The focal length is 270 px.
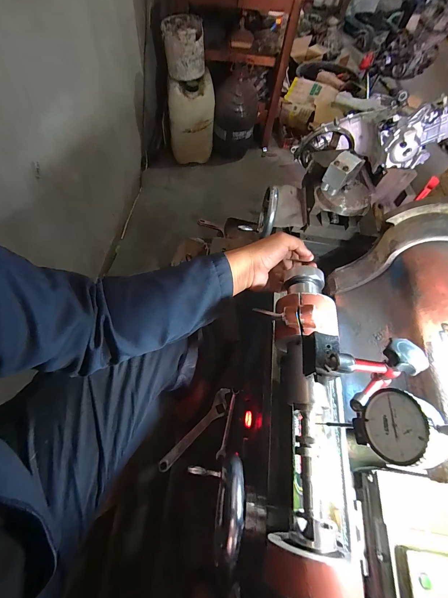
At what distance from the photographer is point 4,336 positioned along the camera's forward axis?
242 mm

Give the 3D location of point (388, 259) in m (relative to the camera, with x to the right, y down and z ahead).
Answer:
(0.276, -0.071, 0.476)

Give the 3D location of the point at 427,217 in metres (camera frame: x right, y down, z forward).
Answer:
(0.311, -0.130, 0.429)

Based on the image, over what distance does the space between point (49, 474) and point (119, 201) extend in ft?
5.134

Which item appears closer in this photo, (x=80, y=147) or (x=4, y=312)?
(x=4, y=312)

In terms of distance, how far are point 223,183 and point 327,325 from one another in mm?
1531

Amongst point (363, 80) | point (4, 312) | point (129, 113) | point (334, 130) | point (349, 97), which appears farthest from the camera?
point (363, 80)

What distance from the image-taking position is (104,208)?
164.3 cm

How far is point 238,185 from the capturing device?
1677 mm

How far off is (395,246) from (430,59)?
81.48 inches

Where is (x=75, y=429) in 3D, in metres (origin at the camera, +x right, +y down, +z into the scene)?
(-0.207, 0.176, 0.380)

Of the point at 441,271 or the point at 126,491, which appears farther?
the point at 126,491

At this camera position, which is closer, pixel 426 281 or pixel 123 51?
pixel 426 281

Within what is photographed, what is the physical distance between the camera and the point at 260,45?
4.489 ft

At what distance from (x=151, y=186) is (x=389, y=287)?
1.418 m

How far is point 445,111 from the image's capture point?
51.42 inches

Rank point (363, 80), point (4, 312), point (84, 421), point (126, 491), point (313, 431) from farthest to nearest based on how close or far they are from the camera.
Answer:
1. point (363, 80)
2. point (126, 491)
3. point (84, 421)
4. point (313, 431)
5. point (4, 312)

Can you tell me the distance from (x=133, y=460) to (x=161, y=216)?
1302 millimetres

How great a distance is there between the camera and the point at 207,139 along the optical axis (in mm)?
1513

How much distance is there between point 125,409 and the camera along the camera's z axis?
40.6cm

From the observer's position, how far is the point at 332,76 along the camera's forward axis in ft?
6.383

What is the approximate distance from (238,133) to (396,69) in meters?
1.200

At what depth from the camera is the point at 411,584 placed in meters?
0.344
